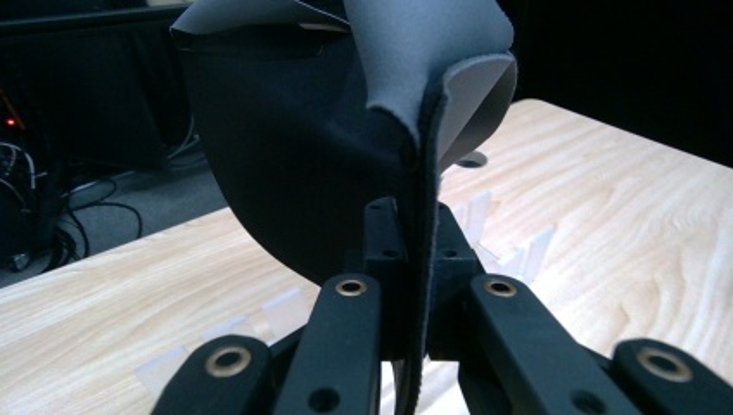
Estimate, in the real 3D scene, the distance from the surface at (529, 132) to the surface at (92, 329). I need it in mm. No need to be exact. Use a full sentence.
The Euclidean distance from the surface at (529, 132) to the surface at (92, 329) measures 578 millimeters.
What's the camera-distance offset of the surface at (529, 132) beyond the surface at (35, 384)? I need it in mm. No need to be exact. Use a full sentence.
Along the optical axis, the surface at (529, 132) is offset behind the surface at (35, 384) by 292 millimeters.
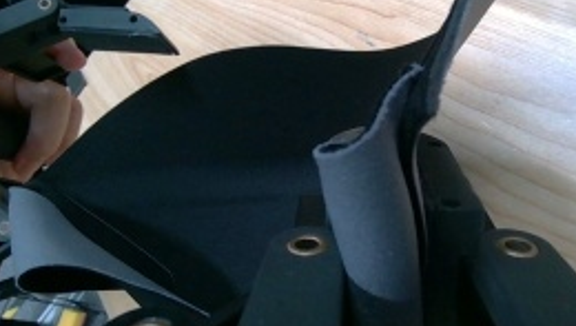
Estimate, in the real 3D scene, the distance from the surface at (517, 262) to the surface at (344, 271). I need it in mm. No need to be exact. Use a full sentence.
The Euclidean distance from the surface at (517, 262) to the surface at (344, 271) measures 26 millimeters.
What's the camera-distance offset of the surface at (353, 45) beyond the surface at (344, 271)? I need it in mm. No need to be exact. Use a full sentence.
Along the optical axis, the surface at (353, 45) is offset behind the surface at (344, 271) by 224 millimeters.
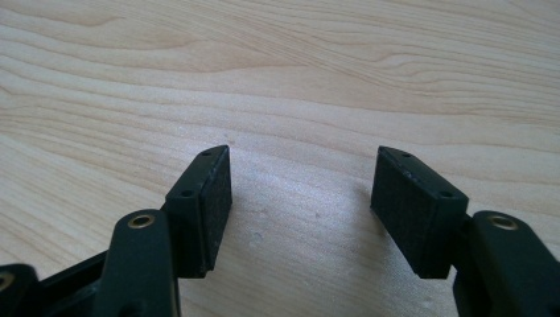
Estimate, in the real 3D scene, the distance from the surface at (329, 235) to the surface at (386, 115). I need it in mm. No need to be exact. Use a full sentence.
The Euclidean distance from the surface at (329, 235) to the surface at (386, 115) measures 61 millimeters.
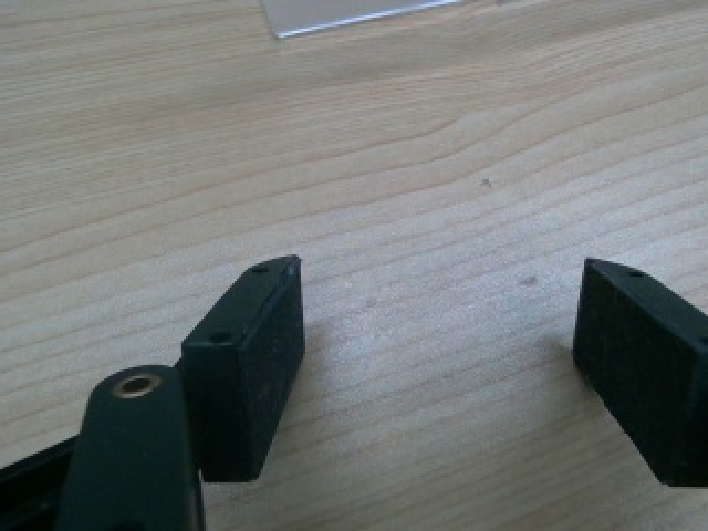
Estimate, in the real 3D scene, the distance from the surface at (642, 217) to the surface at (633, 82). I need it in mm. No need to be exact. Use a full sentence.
The Euclidean distance from the surface at (642, 217) to the surface at (633, 82) measures 54 millimeters.
